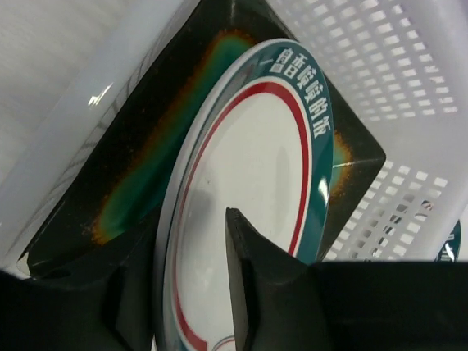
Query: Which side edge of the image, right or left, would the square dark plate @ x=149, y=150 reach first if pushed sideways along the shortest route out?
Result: Left
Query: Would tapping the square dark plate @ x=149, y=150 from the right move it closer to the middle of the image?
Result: No
